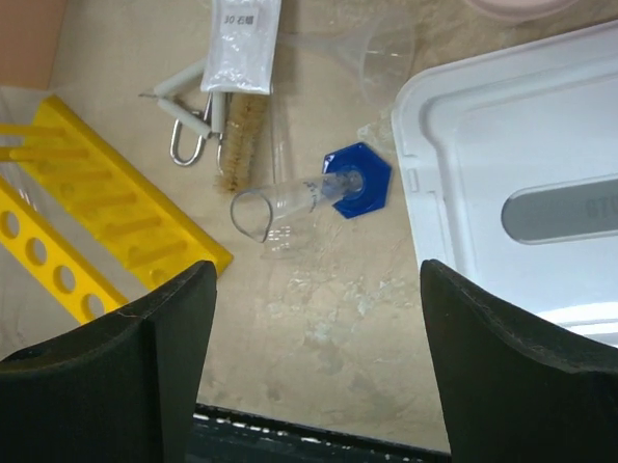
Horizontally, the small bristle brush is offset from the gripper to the left.
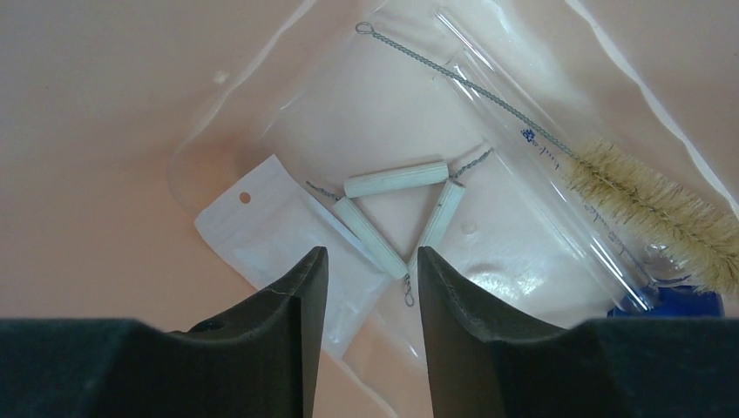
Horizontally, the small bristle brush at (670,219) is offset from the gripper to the right.
